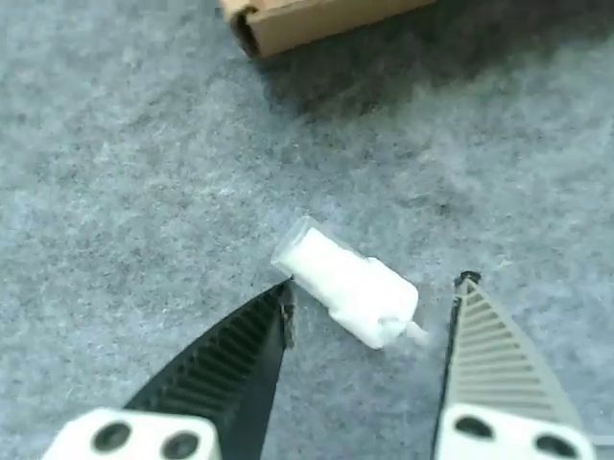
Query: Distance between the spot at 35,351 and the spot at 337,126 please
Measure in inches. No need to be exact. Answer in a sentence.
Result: Between the spot at 35,351 and the spot at 337,126, the distance is 5 inches.
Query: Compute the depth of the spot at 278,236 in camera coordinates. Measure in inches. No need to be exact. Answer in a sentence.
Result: The spot at 278,236 is at a depth of 5 inches.
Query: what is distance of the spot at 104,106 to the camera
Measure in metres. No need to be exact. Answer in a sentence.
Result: The spot at 104,106 sits 0.13 metres from the camera.
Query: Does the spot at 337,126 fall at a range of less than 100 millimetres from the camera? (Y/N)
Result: N
